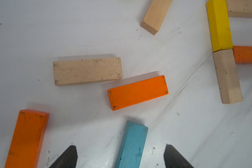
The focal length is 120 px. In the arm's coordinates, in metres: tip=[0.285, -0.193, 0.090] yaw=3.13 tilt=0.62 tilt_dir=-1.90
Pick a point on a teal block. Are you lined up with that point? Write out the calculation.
Teal block: at (128, 158)
Going straight down, the gripper lands at: (109, 129)
Error right in the image ≈ 0.024 m
Error up in the image ≈ -0.033 m
Image right, in the arm's axes = (cos(yaw), sin(yaw)) = (cos(3.13), sin(3.13)) = (-1.000, 0.012)
Image up, in the arm's axes = (-sin(yaw), cos(yaw)) = (-0.012, -1.000)
Move = error right × image right + error up × image up = 0.024 × (-1.000, 0.012) + (-0.033) × (-0.012, -1.000) = (-0.024, 0.033) m
New position = tip + move = (0.285, -0.193) + (-0.024, 0.033) = (0.261, -0.160) m
Distance to move = √((-0.024)² + 0.033²) = 0.041 m
Lined up (within 0.02 m)? 0.041 ≥ 0.02, so no
